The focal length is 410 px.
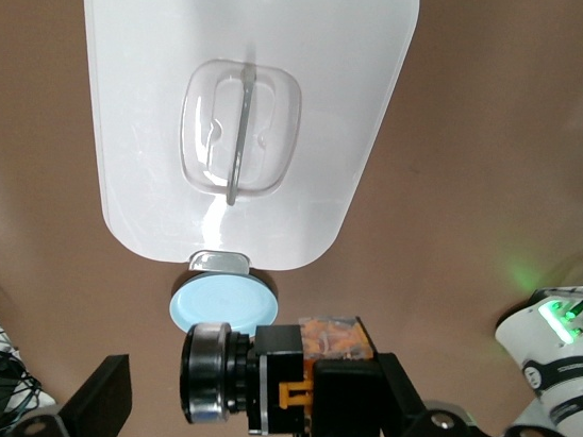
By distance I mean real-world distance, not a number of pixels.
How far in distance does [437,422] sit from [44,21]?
0.494 meters

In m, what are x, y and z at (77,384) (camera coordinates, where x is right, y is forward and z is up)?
(-0.454, 0.854, -0.351)

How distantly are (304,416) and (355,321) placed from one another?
0.041 m

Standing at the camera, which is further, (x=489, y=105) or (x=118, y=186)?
(x=489, y=105)

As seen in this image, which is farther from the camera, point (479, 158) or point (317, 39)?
point (479, 158)

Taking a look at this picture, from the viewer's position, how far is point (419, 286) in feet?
2.426

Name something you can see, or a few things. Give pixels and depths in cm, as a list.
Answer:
- cap (223, 302): 70.4 cm

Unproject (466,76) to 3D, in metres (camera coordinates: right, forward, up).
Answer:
(0.211, 0.499, 0.172)

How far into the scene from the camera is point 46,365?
2.621ft

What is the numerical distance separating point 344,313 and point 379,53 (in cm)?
54.6

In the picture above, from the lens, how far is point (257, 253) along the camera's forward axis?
1.430 ft

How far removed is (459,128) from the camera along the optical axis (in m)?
0.541

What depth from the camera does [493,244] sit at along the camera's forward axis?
2.246 ft

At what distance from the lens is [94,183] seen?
537mm

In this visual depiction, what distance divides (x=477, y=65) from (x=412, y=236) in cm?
26.9

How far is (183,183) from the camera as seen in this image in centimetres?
37.3

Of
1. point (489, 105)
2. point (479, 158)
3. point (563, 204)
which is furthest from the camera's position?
point (563, 204)

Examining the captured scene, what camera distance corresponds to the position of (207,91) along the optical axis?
0.320 metres
